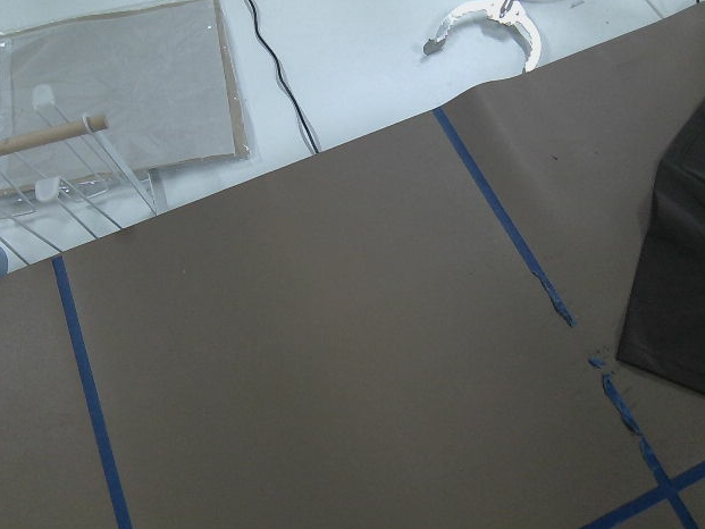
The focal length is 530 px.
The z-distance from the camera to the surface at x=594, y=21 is 0.730 m.
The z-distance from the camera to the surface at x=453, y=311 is 0.474 m.
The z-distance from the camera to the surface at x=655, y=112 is 0.549 m.
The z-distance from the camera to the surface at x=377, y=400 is 0.447 m.
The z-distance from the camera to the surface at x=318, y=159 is 0.531 m.
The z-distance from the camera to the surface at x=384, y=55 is 0.711 m.
